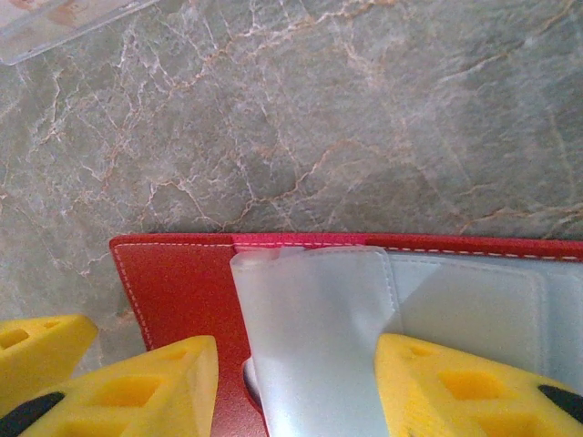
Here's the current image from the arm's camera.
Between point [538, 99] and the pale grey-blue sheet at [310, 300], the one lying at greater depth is the pale grey-blue sheet at [310, 300].
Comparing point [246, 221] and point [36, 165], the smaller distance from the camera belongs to point [246, 221].
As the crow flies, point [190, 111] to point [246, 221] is 3.7 centimeters.
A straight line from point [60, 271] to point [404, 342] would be 18.4 centimeters long.
